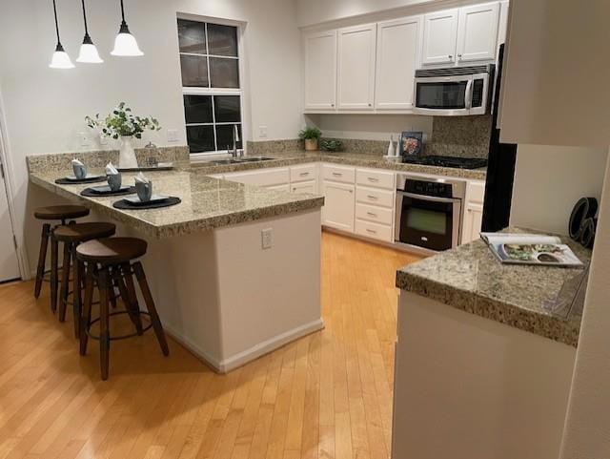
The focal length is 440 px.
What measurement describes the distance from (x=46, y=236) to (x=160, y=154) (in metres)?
1.42

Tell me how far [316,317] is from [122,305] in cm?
144

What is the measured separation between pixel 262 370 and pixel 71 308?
163 cm

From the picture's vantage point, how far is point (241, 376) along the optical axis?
2.31 m

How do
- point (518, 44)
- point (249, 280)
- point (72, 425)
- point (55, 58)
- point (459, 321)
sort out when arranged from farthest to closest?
point (55, 58) > point (249, 280) > point (72, 425) > point (459, 321) > point (518, 44)

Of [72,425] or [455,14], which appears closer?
[72,425]

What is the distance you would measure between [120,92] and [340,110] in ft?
7.51

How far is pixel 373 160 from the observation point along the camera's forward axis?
175 inches

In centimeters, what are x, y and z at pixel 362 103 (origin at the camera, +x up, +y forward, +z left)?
(134, 471, -61)

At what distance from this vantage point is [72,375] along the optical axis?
2.33 metres

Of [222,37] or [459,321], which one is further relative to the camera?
[222,37]

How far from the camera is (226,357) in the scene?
2.34m

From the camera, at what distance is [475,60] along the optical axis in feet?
12.3

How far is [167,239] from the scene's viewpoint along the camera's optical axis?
253 cm

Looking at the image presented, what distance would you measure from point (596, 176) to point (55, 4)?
153 inches

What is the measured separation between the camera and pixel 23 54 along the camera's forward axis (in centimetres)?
342

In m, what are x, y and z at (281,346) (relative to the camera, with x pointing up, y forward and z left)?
(-0.68, 2.59, 0.14)

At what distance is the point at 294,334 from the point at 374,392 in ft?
2.14

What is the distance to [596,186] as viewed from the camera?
148 cm

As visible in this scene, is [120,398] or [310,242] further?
[310,242]

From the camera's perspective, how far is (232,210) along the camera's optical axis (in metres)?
2.22

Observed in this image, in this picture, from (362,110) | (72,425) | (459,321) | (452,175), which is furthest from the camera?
(362,110)

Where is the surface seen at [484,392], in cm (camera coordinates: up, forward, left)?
(-41, 112, -45)
